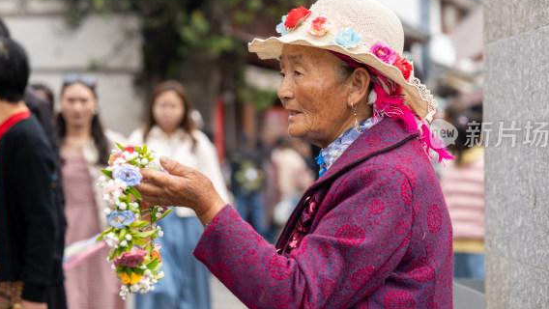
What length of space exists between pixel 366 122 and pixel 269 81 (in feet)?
61.5

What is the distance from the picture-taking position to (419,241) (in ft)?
6.98

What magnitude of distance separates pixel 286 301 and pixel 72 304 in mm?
4244

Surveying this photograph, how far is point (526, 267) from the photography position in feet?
9.27

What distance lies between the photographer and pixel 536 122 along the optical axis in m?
2.72

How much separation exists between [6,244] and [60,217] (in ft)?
1.64

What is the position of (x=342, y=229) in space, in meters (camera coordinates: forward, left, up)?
(2.05, -0.17, -0.18)

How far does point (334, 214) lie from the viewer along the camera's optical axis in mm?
2078

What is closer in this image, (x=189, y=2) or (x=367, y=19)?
(x=367, y=19)

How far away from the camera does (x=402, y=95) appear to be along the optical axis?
2340 mm

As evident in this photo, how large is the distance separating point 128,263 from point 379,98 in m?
0.82

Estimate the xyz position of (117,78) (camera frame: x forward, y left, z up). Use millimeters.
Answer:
(15885, 3007, 1452)

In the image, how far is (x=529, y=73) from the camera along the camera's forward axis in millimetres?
2786

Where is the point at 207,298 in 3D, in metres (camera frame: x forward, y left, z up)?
(6.73, 0.54, -1.16)

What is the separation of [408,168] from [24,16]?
14.9 meters

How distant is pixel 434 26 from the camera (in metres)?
35.1

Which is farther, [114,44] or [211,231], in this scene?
[114,44]

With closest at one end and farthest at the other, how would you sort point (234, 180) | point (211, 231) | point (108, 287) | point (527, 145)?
point (211, 231)
point (527, 145)
point (108, 287)
point (234, 180)

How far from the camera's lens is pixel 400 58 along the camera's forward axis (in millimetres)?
2287

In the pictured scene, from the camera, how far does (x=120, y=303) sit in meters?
6.12

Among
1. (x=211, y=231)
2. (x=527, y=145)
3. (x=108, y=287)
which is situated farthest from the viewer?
(x=108, y=287)

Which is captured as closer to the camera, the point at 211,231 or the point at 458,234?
the point at 211,231

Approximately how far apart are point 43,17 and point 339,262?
48.7 feet
